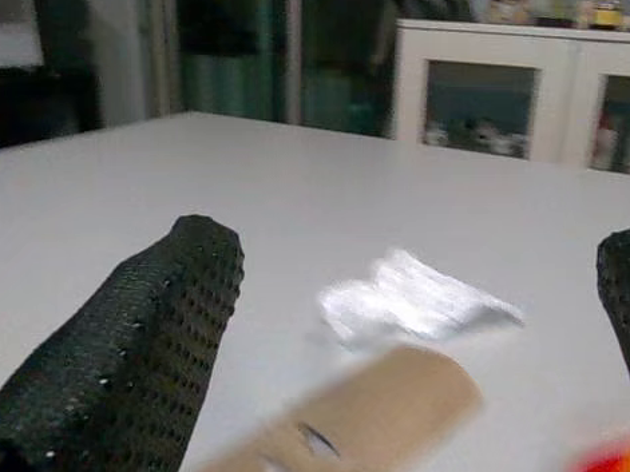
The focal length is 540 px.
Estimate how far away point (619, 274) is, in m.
0.10
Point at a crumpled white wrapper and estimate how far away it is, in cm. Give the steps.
Position in the image: (411, 298)
Edge pixels: (318, 304), (479, 289)
Span in the image = √((479 - 318)² + (304 - 289)²) = 162 px
True span ≈ 11.4 cm
Distance from the camera = focal length × true span / span in the image = 540 × 11.4 / 162 = 38.0 cm
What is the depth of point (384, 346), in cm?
32.0
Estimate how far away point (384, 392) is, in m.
0.28
